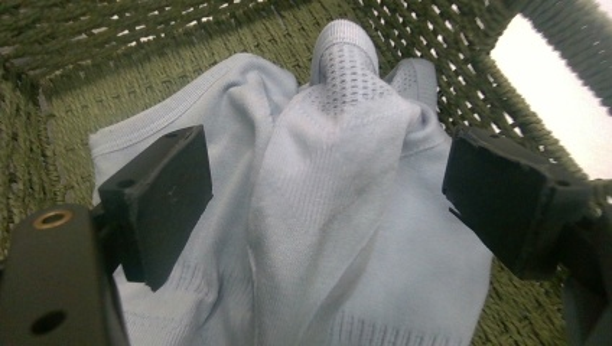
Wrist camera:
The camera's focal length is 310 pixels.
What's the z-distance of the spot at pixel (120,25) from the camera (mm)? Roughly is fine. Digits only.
215
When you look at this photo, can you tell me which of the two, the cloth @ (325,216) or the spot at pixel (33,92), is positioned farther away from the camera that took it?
spot at pixel (33,92)
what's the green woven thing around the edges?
it looks like a woven basket.
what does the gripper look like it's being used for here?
picking up laundry from a basket
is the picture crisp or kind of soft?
it's kind of soft and a bit grainy, without much fine detail.
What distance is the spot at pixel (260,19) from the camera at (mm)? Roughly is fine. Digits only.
249
